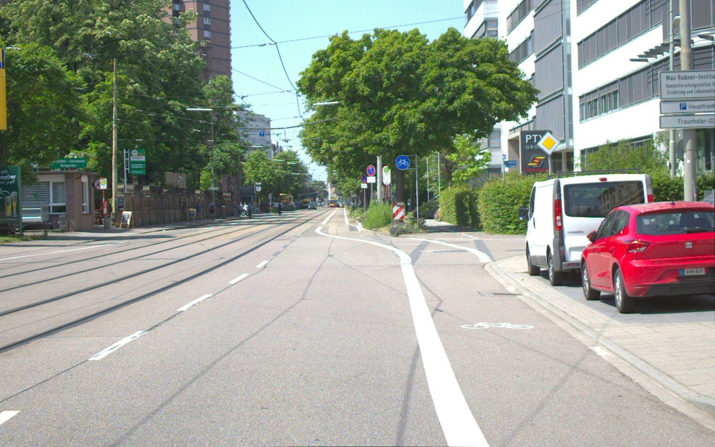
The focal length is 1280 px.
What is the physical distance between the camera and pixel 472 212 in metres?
64.3

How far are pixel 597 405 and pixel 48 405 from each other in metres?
4.16

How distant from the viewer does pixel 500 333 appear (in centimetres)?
1513

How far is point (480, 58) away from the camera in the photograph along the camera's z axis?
55.0m

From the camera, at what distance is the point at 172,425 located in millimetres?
8759

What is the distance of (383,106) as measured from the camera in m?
55.1

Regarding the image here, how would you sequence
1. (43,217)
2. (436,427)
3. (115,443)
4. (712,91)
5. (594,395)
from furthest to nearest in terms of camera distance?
(43,217)
(712,91)
(594,395)
(436,427)
(115,443)

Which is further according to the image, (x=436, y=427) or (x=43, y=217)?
(x=43, y=217)

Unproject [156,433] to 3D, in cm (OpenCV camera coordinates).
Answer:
(-133, 142, 852)

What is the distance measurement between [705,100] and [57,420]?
2699 cm

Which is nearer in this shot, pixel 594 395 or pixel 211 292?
pixel 594 395

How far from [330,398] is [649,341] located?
503 centimetres

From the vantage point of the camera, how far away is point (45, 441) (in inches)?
322

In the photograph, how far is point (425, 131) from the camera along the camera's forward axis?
5209 cm

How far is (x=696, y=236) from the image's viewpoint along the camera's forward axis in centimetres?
1654

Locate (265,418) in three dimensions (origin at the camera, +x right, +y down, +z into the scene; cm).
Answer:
(-63, 140, 901)

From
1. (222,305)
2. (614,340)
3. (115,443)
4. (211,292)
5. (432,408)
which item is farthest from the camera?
(211,292)

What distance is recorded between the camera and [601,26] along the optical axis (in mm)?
70895

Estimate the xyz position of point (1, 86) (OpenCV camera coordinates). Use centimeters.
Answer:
(-1419, -528, 5125)

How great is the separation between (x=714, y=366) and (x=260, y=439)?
5138 mm

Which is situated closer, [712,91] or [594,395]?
[594,395]

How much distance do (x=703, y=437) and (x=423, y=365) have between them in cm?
406

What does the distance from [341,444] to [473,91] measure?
151 feet
